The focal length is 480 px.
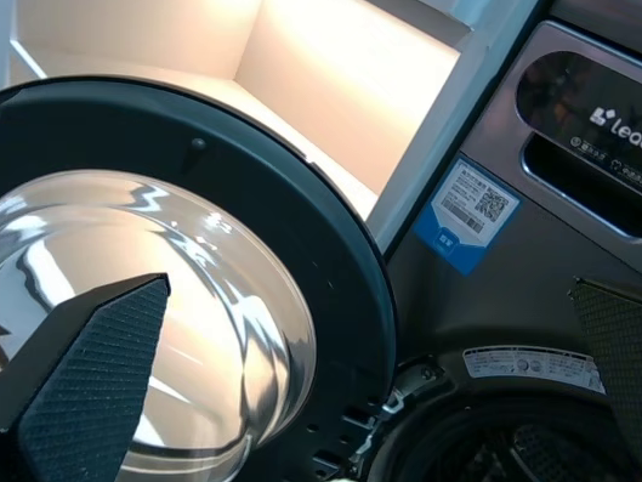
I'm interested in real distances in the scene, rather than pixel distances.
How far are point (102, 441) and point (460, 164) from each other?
0.335 metres

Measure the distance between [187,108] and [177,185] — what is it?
0.051 m

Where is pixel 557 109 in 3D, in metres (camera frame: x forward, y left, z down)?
(0.322, -0.160, -0.089)

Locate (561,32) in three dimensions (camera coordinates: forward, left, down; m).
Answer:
(0.315, -0.159, -0.139)

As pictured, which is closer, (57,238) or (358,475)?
(57,238)

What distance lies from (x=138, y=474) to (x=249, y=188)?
0.750ft

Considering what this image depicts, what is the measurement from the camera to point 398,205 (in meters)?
0.388

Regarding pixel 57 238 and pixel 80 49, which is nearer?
pixel 57 238

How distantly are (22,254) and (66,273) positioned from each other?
0.032 m

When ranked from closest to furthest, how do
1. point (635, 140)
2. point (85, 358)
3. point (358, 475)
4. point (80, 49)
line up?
point (85, 358)
point (635, 140)
point (358, 475)
point (80, 49)

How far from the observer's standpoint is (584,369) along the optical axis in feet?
1.122

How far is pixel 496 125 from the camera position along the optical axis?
34.8 cm

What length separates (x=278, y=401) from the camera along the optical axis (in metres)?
0.392

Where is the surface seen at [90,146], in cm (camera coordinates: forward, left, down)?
(31.2, 15.2, -6.3)

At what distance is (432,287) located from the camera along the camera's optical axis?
0.399 metres

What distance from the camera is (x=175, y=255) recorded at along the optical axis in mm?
335

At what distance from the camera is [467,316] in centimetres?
38.7

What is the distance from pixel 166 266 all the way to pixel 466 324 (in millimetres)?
241

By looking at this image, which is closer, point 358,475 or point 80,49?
point 358,475

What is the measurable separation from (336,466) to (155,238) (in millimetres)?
278

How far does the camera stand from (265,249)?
33.9cm

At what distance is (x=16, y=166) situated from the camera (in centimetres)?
32.1

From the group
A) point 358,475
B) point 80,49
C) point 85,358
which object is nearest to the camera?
point 85,358
